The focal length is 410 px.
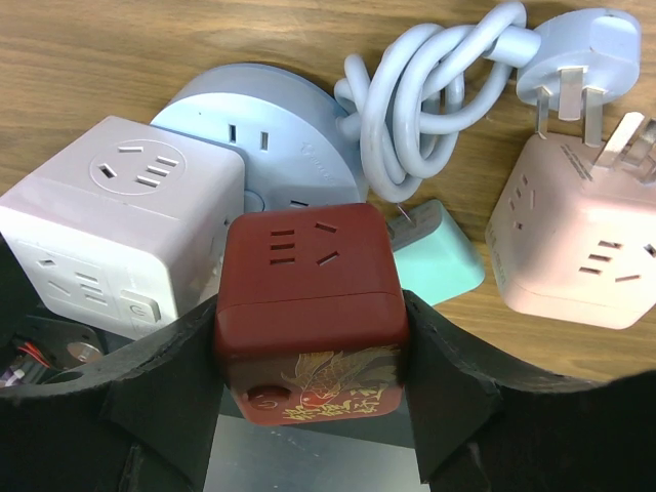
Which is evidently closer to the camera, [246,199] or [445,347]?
[445,347]

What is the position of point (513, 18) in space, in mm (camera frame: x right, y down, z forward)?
(60, -76, 132)

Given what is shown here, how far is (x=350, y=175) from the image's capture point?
0.156 metres

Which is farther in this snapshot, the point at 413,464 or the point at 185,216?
the point at 413,464

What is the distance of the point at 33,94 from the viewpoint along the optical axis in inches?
7.44

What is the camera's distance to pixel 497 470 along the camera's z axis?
65mm

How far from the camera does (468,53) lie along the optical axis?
0.134m

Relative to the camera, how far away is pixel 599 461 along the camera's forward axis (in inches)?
1.68

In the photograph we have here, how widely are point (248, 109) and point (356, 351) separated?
9.3cm

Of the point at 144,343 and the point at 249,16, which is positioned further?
the point at 249,16

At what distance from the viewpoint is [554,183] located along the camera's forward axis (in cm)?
14.6

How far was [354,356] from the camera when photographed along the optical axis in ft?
0.367

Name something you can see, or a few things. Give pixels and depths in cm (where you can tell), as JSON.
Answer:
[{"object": "pale blue plug", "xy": [580, 47], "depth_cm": 12.4}, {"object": "coiled cable", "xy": [432, 92]}, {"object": "round pale blue socket", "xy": [272, 117], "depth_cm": 14.7}, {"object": "pink cube socket", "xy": [574, 240], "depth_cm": 14.1}, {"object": "dark red cube socket", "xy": [308, 272], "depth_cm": 12.1}, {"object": "teal cube", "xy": [436, 261], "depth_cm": 19.3}]

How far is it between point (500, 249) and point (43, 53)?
8.62 inches

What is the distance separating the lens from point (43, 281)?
0.456 ft

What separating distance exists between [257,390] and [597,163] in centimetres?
14.4

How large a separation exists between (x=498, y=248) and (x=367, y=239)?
8.3 centimetres

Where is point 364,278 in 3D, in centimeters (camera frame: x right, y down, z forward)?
(1.0, 0.9, 11.9)
